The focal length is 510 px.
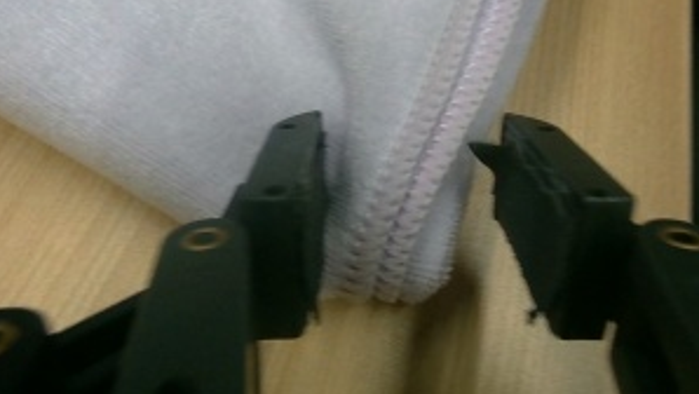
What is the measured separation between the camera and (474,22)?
102 mm

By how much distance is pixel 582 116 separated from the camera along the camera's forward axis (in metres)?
0.135

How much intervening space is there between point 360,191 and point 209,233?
0.034 m

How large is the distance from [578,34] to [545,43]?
0.44 inches

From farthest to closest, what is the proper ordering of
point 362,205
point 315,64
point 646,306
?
1. point 315,64
2. point 362,205
3. point 646,306

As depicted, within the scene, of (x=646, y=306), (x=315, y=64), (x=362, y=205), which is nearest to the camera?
(x=646, y=306)

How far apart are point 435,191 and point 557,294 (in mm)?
30

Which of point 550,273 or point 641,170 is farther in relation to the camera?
point 641,170

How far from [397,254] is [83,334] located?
53mm

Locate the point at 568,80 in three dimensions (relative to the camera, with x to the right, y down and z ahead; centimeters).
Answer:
(6.3, -3.3, 14.0)

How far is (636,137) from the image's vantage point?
0.132 meters

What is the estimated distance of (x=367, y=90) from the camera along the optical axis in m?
0.107

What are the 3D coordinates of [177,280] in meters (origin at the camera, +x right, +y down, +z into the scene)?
(-0.021, 0.010, 0.065)

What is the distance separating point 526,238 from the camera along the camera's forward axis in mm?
88

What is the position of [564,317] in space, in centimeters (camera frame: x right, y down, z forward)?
(3.3, 1.9, 7.9)

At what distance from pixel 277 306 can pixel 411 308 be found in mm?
45

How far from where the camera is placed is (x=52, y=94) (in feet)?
0.367

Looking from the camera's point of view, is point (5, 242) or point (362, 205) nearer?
point (362, 205)

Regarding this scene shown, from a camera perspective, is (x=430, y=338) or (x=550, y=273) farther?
(x=430, y=338)

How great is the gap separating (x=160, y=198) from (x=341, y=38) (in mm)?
54

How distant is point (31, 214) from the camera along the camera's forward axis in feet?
0.416

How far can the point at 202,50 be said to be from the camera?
120 mm

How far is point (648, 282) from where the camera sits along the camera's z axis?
6.6cm
